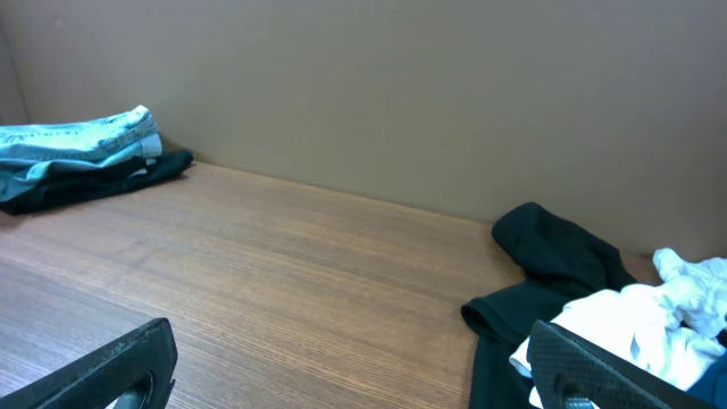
Lining my fingers up with the black garment at (569,261) takes a sideways move of 249 millimeters to the right.
Along the gripper's pointing direction, the black garment at (569,261) lies ahead of the fingertips by 300 millimeters.
